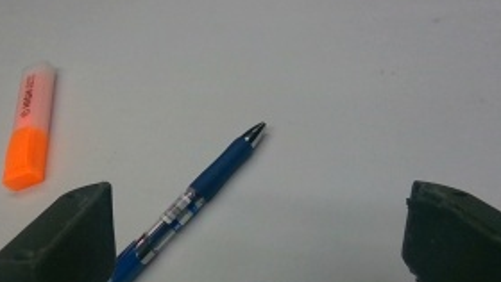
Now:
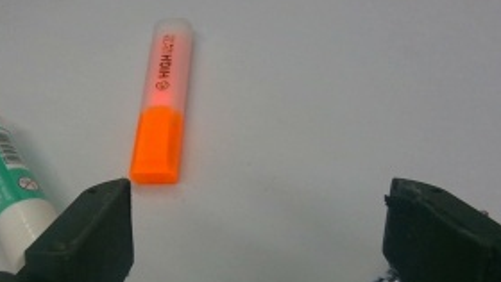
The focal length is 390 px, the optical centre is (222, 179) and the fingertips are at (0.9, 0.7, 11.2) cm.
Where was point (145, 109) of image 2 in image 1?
[13, 133]
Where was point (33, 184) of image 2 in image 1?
out of view
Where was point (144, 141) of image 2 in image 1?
[11, 156]
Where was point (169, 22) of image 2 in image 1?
[31, 66]
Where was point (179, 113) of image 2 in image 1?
[40, 130]
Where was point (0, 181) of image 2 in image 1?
out of view
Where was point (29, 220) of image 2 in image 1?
out of view
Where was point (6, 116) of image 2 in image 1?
out of view
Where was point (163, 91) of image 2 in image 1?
[26, 117]
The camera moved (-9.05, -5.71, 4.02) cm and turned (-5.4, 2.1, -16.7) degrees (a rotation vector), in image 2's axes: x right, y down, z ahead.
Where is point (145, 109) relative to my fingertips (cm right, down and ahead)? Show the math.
Same point in image 1: (13, 133)
Lens distortion: small
Without the rotation = (13, 133) rotated by (5.4, -2.1, 16.7) degrees = (18, 31)
Parallax in x = 18 - 145 = -127 px
Pixels from centre = 18 - 222 = -204 px
Depth = (focal length · move right - pixels from centre · move ahead) / parallax = (390 · (-9.05) - (-204) · 4.02) / (-127) = (-3529.5 - (-820.08)) / (-127) = -2709.42 / (-127) = 21.3 cm
Right of the camera = (x - centre x) · depth / focal length = (145 - 222) · 21.3 / 390 = -4.2 cm
Down from the camera = (y - centre y) · depth / focal length = (109 - 179) · 21.3 / 390 = -3.8 cm
From the fingertips = (right, down, depth) - fingertips = (-4.2, -3.8, 21.3) - (0.9, 0.7, 11.2) = (-5.1, -4.5, 10.1) cm
Would closing now pinch that exact spot? no
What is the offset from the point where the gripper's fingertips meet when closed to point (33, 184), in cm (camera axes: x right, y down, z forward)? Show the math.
Same point in image 1: out of view, so can't triangulate
Depth ≈ 18.3 cm
Right of the camera = (x - centre x) · depth / focal length = (33 - 222) · 18.3 / 390 = -8.9 cm
Down from the camera = (y - centre y) · depth / focal length = (184 - 179) · 18.3 / 390 = 0.2 cm
From the fingertips = (right, down, depth) - fingertips = (-8.9, 0.2, 18.3) - (0.9, 0.7, 11.2) = (-9.8, -0.5, 7.1) cm
Would closing now pinch that exact spot? no
